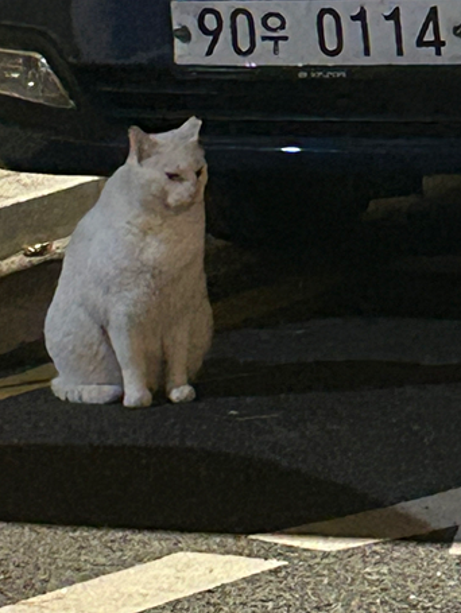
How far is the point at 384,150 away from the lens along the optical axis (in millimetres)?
4470

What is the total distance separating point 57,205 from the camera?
19.8 ft

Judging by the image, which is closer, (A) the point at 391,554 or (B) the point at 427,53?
(A) the point at 391,554

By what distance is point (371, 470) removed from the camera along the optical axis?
4.00 metres

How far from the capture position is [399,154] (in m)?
4.46

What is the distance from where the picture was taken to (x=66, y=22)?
15.2 ft

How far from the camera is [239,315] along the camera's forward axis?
5126 millimetres

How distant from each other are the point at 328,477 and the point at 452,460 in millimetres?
234

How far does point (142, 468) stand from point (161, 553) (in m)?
0.45

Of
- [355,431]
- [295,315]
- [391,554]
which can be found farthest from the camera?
[295,315]

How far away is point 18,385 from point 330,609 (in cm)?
148

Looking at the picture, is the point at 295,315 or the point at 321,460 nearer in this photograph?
the point at 321,460

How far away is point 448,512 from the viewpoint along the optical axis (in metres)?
3.76

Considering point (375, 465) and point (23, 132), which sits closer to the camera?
point (375, 465)

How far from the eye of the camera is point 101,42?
4593 mm

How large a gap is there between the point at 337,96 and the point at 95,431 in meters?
0.83

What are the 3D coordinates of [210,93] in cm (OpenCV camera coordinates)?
(-4, -43, 457)

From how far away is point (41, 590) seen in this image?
350 centimetres

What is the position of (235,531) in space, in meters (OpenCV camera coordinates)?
(0.01, 0.38, 3.74)

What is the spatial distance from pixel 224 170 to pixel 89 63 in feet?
1.18

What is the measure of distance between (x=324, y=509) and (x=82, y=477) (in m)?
0.49

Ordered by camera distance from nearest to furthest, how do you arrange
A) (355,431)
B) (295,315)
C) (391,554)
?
(391,554)
(355,431)
(295,315)

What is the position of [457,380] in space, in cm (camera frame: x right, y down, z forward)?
(46, 15, 450)
